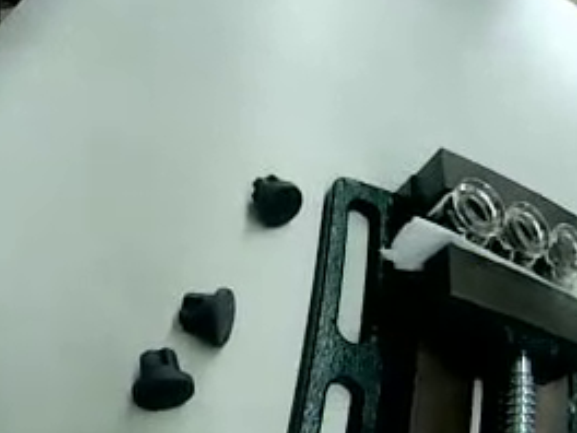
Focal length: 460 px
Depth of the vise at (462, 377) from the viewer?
Around 5.4 inches
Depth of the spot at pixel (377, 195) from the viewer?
Around 7.6 inches
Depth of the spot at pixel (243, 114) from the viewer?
Around 8.0 inches
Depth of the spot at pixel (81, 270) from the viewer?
Around 5.7 inches
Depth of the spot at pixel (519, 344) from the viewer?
Around 5.4 inches
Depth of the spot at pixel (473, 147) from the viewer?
Around 9.5 inches
